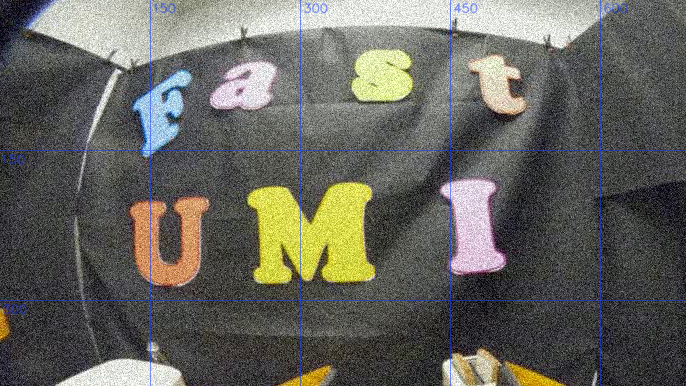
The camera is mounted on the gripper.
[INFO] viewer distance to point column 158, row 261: 90cm
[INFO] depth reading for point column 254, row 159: 95cm
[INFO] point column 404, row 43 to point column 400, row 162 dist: 54cm
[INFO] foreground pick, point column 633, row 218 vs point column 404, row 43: Point column 633, row 218
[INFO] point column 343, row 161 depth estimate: 93cm
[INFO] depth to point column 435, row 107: 97cm
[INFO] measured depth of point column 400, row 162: 92cm
